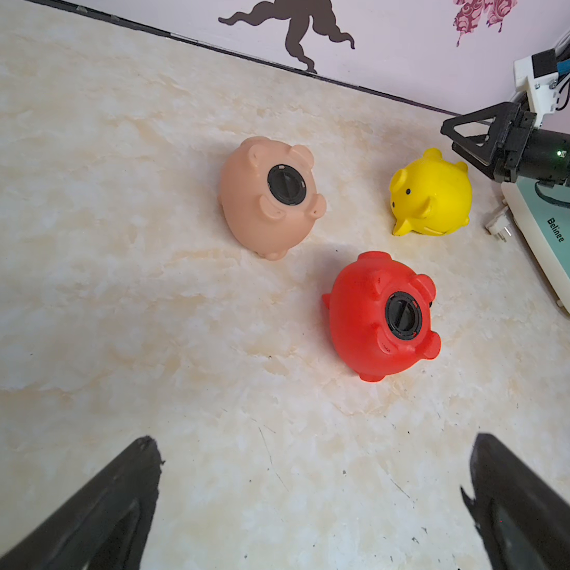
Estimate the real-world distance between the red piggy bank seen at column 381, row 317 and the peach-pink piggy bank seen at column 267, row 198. 150 millimetres
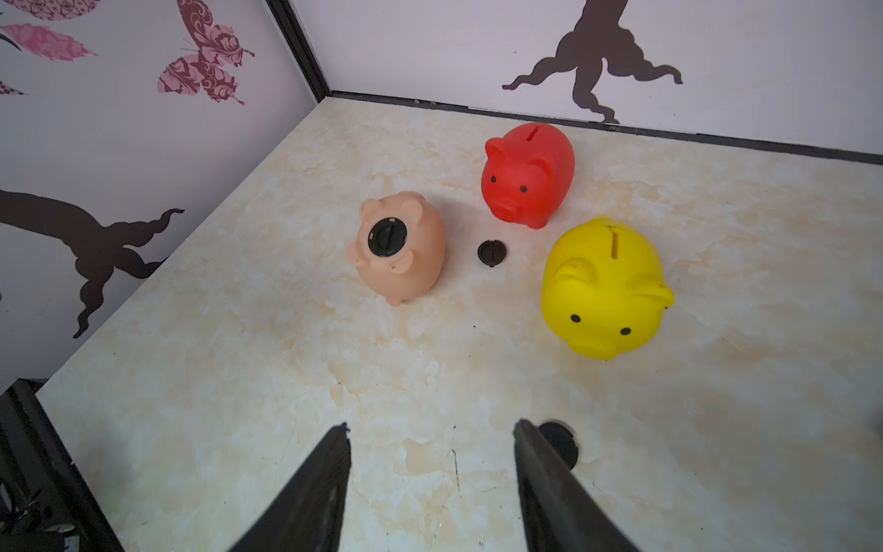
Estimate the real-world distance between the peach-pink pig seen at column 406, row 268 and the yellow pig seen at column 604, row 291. 173 millimetres
